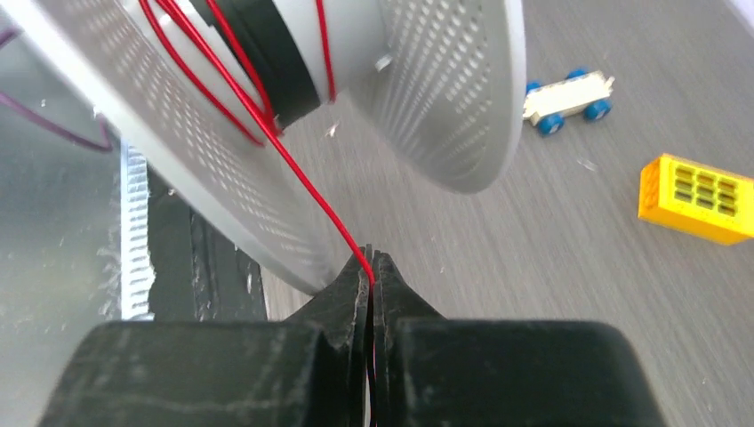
Would the tool's pointing direction hit within 4 cm of the white perforated spool at pixel (441, 101)? no
How far ahead of the fingertips is the white perforated spool at pixel (441, 101), measured along the gripper's pointing direction? (in centimetres) 2.5 cm
Quick one: is the yellow brick leftward of the tool tip? no
Would moving the gripper 40 cm in its pointing direction leave it still before the yellow brick? no
